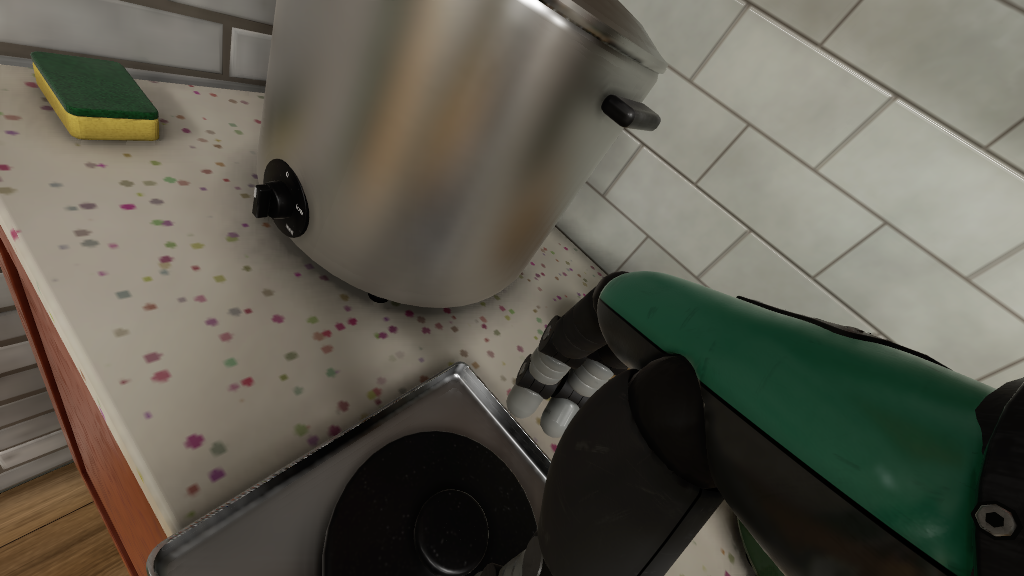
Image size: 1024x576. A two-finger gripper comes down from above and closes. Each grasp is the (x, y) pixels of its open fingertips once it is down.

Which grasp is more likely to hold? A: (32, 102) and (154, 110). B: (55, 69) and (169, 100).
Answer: A

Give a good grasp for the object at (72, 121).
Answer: [[36, 111], [166, 125]]

